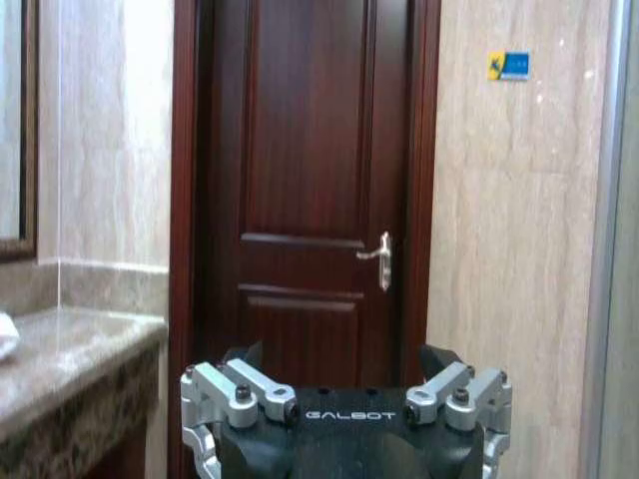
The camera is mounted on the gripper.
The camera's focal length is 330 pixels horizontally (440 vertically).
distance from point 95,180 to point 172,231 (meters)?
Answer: about 0.281 m
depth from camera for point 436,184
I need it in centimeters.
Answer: about 97.2 cm
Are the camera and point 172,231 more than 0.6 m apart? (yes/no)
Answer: yes
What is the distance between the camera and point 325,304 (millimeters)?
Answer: about 1088 mm
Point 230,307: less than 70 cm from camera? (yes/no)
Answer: no
